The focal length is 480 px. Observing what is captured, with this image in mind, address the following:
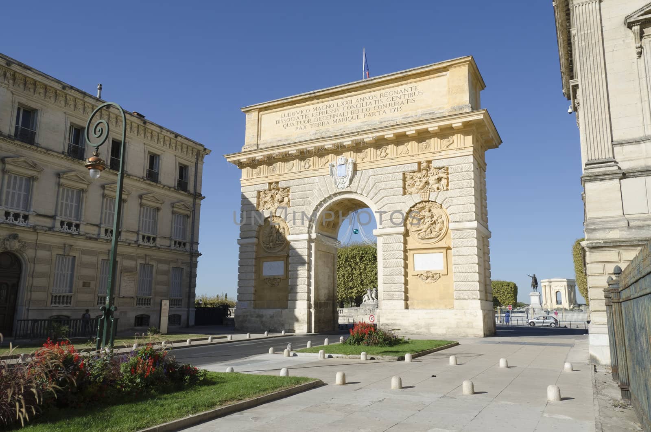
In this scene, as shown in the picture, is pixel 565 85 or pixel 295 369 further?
pixel 565 85

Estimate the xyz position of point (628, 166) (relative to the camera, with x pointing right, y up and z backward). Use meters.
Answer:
(8.36, 1.38, -13.38)

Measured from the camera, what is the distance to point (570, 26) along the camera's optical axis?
19.5 m

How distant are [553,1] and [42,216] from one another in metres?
25.7

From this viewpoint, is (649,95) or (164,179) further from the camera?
(164,179)

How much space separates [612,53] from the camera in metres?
14.3

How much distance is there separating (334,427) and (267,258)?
2307 centimetres

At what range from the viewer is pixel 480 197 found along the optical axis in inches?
1002

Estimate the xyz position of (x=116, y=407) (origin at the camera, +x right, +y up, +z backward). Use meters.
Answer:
(-3.16, -2.89, -7.30)

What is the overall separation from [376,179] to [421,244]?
4444mm

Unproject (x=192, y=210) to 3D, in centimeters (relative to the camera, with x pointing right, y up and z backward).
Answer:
(-956, 36, -3472)

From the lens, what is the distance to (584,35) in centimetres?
1464

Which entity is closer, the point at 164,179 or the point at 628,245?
the point at 628,245

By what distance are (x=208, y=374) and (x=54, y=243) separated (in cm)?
1866

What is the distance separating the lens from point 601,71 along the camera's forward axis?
14.3 metres

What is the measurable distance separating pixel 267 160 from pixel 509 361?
20.0 m

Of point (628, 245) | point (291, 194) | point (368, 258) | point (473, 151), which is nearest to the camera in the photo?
point (628, 245)

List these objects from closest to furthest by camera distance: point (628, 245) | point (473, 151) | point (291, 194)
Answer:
point (628, 245), point (473, 151), point (291, 194)

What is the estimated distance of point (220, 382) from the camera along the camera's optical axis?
9609mm

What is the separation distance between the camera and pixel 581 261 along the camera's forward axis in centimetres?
4525

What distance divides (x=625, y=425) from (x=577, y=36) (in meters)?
12.3

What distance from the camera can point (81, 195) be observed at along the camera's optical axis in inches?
1061

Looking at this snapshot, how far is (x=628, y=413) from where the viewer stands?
7.54 meters
